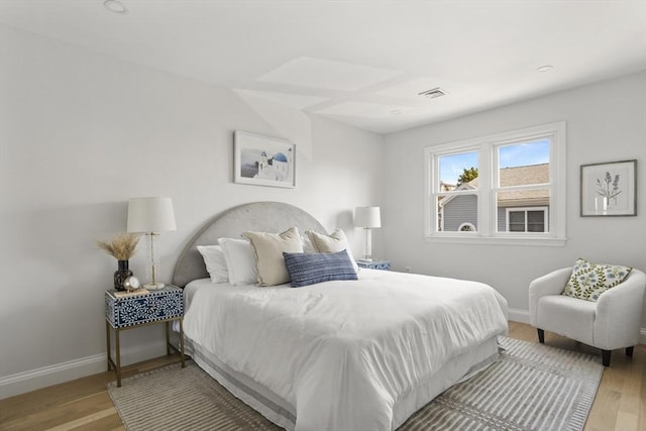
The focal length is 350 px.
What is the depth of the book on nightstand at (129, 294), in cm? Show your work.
Edges: (114, 295), (149, 291)
True span ≈ 26.9 cm
Apparent span = sqrt((149 - 114)^2 + (295 - 291)^2) = 35 px
Depth = focal length * true span / apparent span = 350 * 26.9 / 35 = 269.0 cm
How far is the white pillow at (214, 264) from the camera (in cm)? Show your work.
Edges: (207, 245), (224, 282)
True span ≈ 36.7 cm
Apparent span = sqrt((224 - 207)^2 + (282 - 245)^2) = 41 px
Depth = focal length * true span / apparent span = 350 * 36.7 / 41 = 313.3 cm
